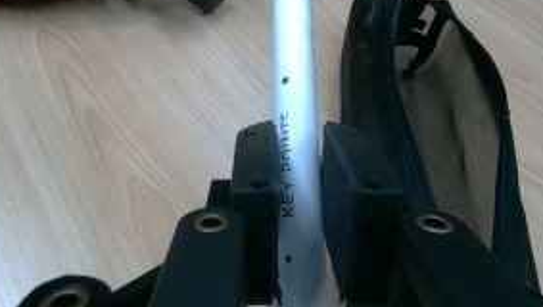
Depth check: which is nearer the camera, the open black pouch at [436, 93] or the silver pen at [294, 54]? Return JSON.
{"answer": "silver pen"}
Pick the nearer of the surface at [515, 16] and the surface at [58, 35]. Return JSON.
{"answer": "surface at [58, 35]"}
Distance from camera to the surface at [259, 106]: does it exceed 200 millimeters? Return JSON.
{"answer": true}
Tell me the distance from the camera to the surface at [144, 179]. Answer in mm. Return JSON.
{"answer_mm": 237}
